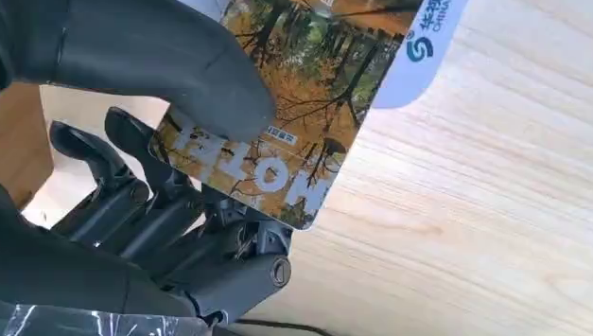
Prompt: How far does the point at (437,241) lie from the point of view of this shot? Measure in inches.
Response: approx. 10.2in

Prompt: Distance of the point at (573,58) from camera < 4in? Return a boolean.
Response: false

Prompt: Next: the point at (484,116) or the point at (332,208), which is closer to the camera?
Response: the point at (484,116)

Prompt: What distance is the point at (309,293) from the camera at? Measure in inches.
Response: approx. 13.0in

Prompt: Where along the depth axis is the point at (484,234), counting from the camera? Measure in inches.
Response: approx. 9.7in

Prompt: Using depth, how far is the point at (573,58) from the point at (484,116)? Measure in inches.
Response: approx. 1.5in

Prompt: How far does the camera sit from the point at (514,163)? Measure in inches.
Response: approx. 8.2in

